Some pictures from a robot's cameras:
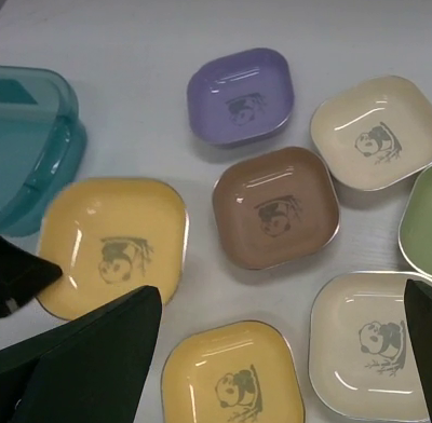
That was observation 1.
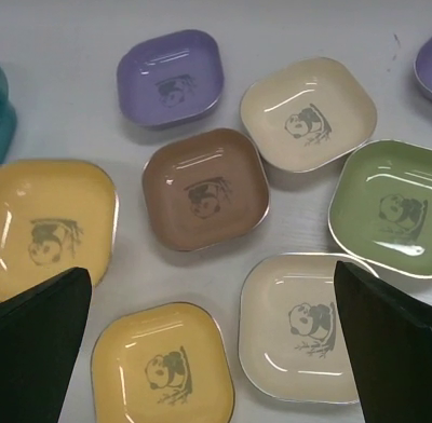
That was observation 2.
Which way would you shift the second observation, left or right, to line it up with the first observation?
right

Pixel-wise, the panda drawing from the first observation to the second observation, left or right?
left

